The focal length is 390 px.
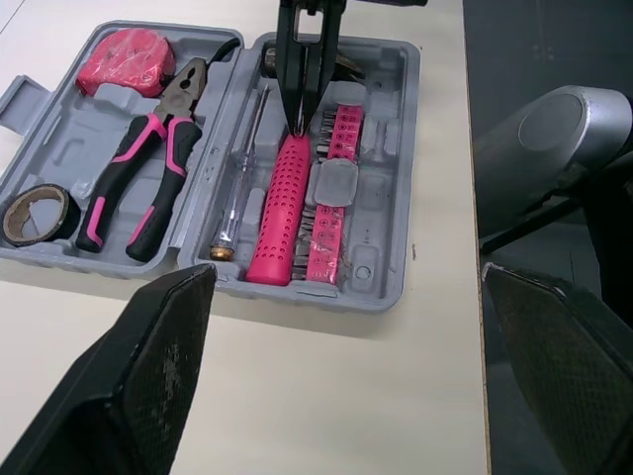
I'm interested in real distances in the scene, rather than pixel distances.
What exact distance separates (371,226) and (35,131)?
0.228m

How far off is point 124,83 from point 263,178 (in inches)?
5.19

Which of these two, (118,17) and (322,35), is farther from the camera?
(118,17)

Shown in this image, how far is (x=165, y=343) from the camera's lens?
0.068 metres

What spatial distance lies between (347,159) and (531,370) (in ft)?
0.568

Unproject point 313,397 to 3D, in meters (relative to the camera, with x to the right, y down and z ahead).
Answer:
(-0.004, 0.079, 0.191)

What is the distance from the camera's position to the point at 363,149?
0.792 ft

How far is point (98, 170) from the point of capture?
0.811 ft

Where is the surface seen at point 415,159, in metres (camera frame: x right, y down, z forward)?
(0.062, -0.050, 0.255)

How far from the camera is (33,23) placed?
330mm

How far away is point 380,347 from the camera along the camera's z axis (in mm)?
201

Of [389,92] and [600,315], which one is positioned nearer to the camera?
[600,315]

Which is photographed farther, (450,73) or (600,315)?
(450,73)

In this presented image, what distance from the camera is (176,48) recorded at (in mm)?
297

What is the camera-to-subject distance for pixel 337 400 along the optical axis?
0.190 m

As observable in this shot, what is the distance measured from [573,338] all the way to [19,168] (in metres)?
0.298

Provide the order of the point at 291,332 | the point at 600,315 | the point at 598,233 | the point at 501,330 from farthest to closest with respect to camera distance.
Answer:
1. the point at 598,233
2. the point at 291,332
3. the point at 501,330
4. the point at 600,315

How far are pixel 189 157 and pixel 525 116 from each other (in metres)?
0.310

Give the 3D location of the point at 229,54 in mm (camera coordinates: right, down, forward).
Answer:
(-66, -133, 285)

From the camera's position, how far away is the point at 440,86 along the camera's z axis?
0.281 m

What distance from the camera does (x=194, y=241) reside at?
0.696 ft

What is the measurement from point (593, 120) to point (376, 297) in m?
0.258

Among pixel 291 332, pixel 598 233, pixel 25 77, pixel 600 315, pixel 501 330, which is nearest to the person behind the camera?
pixel 600 315
